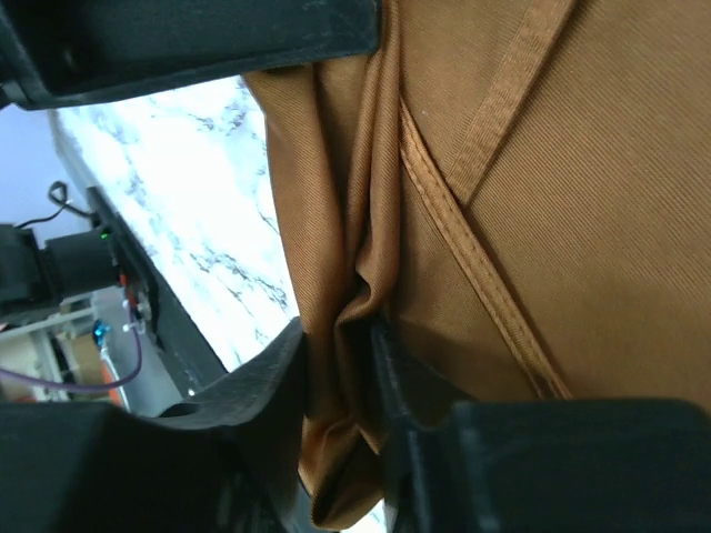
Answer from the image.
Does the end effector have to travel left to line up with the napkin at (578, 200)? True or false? False.
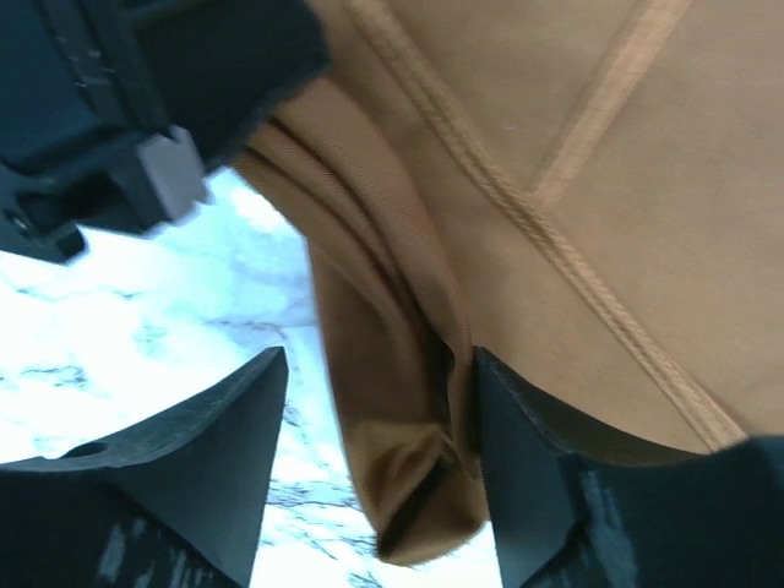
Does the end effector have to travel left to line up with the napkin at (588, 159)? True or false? False.
